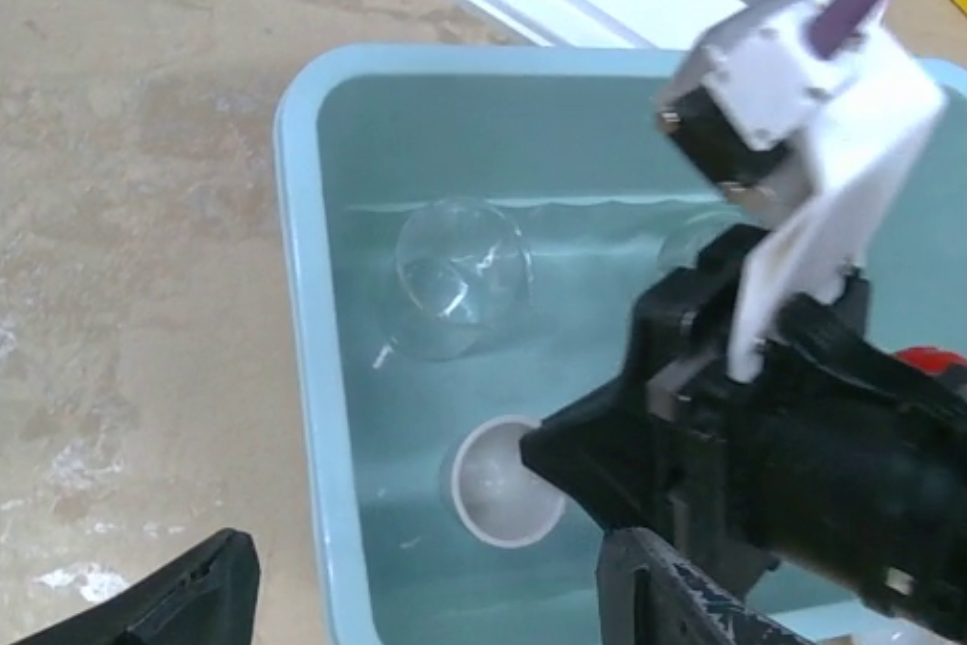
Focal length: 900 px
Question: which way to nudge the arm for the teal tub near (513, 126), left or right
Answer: right

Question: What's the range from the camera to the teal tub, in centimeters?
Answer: approx. 34.5 centimeters

